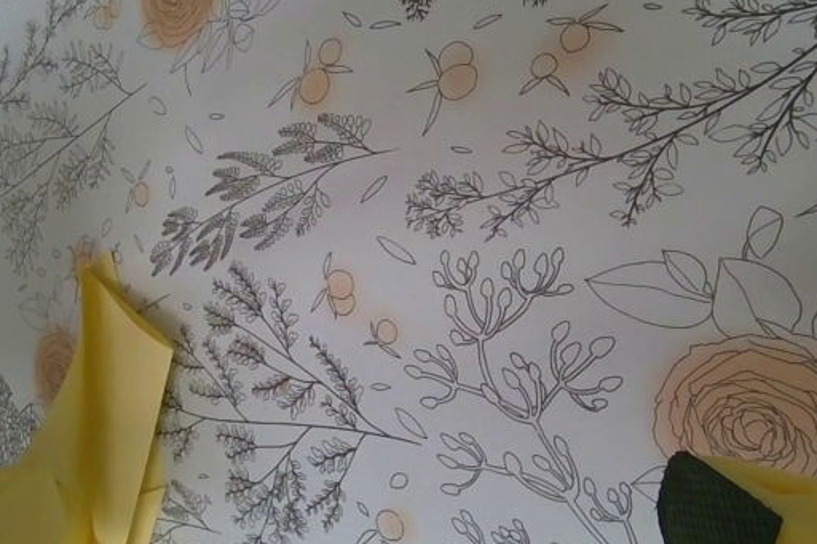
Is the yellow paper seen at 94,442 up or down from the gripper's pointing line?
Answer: down
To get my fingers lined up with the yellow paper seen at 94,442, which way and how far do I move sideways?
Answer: left by 0.104 m
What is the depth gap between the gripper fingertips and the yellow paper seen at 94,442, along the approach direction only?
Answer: roughly 0.122 m
